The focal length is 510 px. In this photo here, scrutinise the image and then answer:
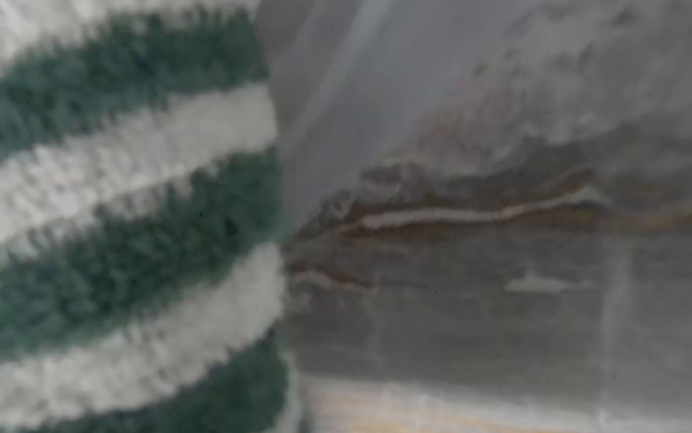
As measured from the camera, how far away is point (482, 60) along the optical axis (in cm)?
9.2

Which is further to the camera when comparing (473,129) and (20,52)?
(473,129)

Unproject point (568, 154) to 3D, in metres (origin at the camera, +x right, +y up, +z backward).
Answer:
(0.033, 0.009, -0.096)

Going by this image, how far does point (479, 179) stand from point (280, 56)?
4.0cm

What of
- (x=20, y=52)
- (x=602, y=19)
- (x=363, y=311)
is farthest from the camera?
(x=363, y=311)

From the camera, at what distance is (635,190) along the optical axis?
0.319ft

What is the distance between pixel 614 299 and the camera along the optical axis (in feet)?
0.344

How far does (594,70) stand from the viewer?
0.091 meters

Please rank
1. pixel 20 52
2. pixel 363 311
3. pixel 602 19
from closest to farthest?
pixel 20 52, pixel 602 19, pixel 363 311

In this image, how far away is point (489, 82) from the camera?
0.093 metres

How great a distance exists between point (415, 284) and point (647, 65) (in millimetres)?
46

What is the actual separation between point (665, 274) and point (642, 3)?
0.040 metres

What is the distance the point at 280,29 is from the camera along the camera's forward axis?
9.2cm

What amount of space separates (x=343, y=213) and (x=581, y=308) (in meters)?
0.043

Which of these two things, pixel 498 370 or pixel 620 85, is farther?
pixel 498 370

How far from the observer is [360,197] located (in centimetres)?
10.2

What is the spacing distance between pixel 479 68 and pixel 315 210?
0.115ft

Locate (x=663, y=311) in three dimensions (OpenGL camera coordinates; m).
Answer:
(0.050, -0.015, -0.104)

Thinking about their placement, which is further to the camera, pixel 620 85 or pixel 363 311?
pixel 363 311

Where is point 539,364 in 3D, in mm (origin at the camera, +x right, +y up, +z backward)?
(34, -27, -111)

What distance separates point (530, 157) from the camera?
0.317 ft

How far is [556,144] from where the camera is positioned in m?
0.095

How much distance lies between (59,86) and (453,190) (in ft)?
0.238
